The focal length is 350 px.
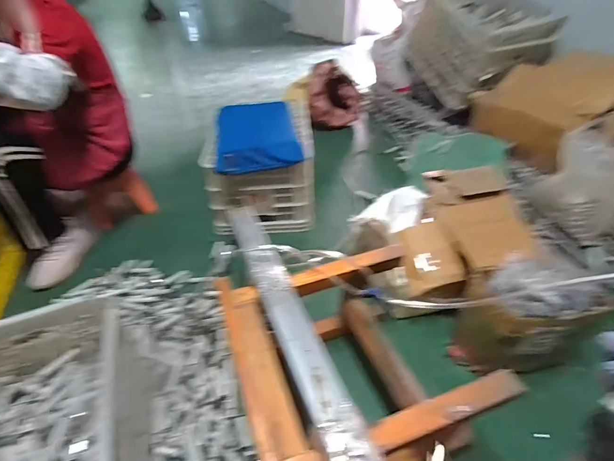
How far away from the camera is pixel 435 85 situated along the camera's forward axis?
1.79m

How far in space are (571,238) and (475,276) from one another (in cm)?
55.0

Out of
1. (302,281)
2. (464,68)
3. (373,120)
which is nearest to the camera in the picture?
(302,281)

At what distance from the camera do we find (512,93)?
1.44 m

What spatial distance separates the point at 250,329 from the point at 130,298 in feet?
1.54

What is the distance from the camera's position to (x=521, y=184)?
1.39 metres

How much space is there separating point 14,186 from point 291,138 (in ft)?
2.74

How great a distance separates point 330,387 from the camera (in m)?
0.52

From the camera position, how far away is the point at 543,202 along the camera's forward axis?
49.66 inches

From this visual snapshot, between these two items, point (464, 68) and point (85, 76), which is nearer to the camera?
point (85, 76)

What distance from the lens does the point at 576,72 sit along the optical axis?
124.9cm

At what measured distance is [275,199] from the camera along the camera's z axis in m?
1.17

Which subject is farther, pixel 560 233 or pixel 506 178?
pixel 506 178

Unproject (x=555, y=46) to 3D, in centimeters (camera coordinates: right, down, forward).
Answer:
(111.4, -83.7, 171.7)

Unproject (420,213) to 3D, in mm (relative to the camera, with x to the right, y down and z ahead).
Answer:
(315, -47, 1022)

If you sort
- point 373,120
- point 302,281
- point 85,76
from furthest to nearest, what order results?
point 373,120 → point 85,76 → point 302,281

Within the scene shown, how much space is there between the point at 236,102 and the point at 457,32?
1361 mm

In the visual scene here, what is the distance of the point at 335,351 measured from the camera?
0.89 m

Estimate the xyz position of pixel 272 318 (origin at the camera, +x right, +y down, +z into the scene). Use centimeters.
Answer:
(-6.2, 15.3, 60.0)

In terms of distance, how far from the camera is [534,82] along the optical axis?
4.469 feet

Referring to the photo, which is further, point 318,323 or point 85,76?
point 85,76

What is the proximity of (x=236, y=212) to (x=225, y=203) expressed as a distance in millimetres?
319

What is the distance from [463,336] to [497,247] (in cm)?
26.0
